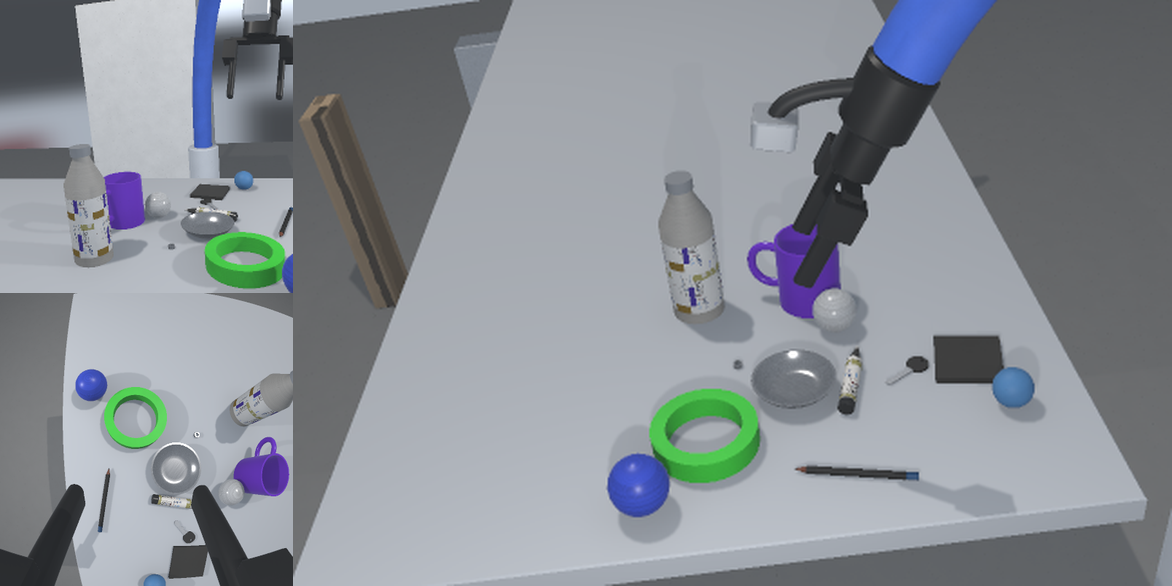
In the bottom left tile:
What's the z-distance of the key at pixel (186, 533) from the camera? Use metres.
The key at pixel (186, 533) sits about 0.310 metres away.
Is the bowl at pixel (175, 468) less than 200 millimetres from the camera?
no
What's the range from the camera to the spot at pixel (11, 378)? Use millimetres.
Depth: 1242 millimetres.
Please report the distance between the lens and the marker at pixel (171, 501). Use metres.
Depth: 0.304 metres.
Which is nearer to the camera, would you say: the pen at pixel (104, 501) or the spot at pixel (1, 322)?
Looks like the pen at pixel (104, 501).
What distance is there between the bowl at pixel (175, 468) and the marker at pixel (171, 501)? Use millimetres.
59 millimetres
